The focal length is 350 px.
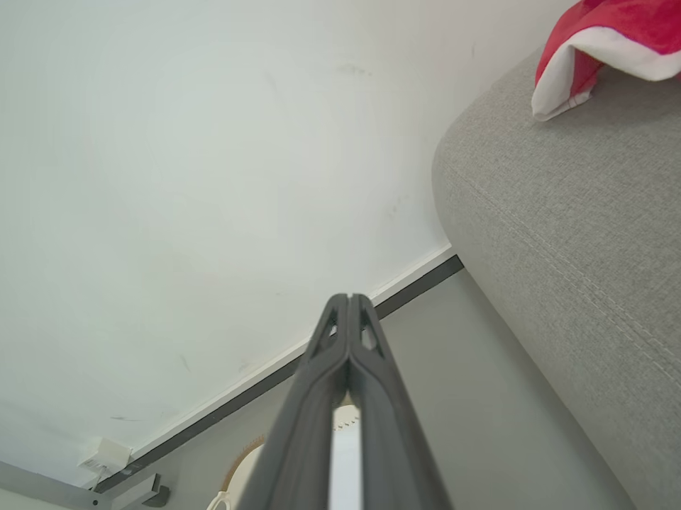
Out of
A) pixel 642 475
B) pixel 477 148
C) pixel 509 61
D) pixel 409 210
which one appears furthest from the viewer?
pixel 409 210

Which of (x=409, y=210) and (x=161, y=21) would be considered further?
(x=409, y=210)

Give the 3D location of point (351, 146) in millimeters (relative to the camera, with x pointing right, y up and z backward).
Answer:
(17, 174, -568)

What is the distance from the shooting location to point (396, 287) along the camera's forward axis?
71.5cm

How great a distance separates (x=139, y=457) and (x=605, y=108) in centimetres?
120.5

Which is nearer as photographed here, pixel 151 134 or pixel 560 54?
pixel 560 54

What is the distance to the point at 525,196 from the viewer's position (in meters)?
0.267

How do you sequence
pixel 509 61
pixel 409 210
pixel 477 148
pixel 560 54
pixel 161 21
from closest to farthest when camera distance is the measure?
pixel 560 54, pixel 477 148, pixel 161 21, pixel 509 61, pixel 409 210

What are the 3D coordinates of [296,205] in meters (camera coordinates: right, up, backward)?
(-0.077, 0.085, -0.608)

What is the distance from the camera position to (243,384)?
817mm

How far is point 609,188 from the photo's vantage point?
20.8 centimetres

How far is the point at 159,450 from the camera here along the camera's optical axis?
2.991ft

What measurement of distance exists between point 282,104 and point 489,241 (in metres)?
0.374

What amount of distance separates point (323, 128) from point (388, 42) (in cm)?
14.8

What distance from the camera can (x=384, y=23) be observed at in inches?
19.18

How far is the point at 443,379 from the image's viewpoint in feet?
1.895

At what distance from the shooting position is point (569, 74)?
23.2 centimetres

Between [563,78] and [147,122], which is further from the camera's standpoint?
[147,122]

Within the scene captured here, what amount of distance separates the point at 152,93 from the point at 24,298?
1.545 feet

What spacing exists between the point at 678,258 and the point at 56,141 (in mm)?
704

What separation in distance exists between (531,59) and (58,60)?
23.01 inches

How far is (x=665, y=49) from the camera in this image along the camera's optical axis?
0.185 metres

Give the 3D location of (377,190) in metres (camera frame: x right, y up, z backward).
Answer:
(0.063, 0.112, -0.611)
